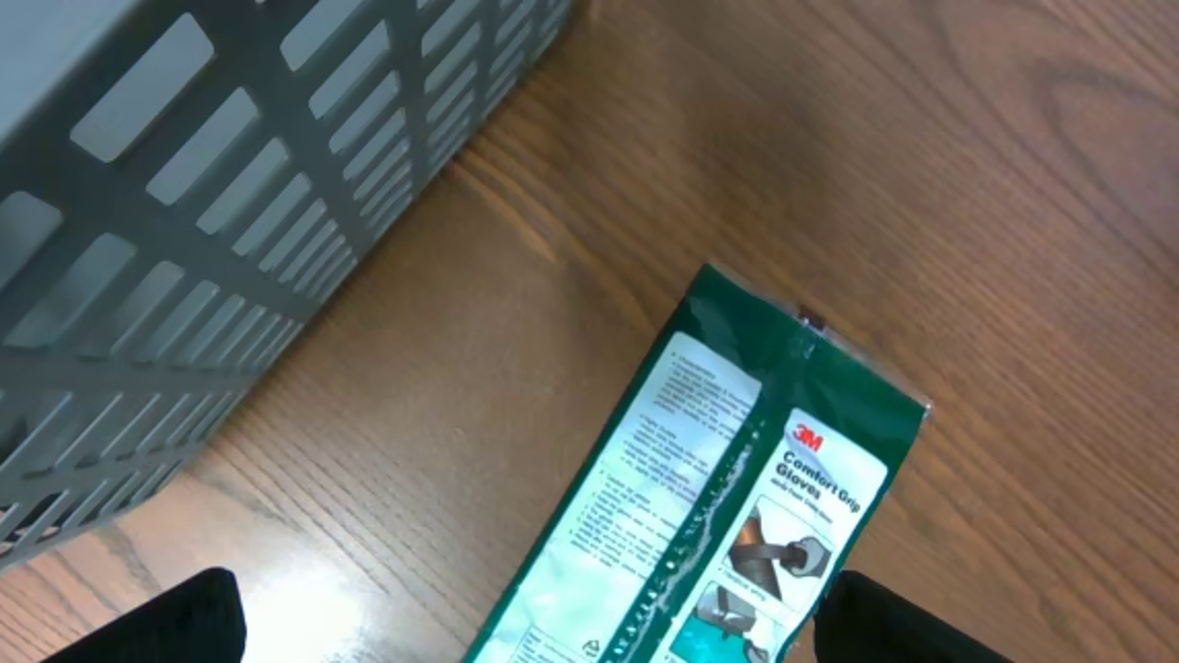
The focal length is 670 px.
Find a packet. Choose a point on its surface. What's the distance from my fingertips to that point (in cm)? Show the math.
Where the fingertips would meet: at (518, 609), depth ≈ 9.5 cm
Packet: at (737, 472), depth ≈ 32.7 cm
Ahead = object depth - fingertip depth = 32.7 - 9.5 = 23.2 cm
Right of the fingertips ≈ 10.5 cm
Down from the fingertips ≈ 1.5 cm
Distance = √(ahead² + right² + down²) = √(23.2² + 10.5² + 1.5²) = 25.5 cm
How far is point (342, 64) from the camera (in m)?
0.148
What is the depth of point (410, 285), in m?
0.340
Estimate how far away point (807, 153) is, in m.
0.359
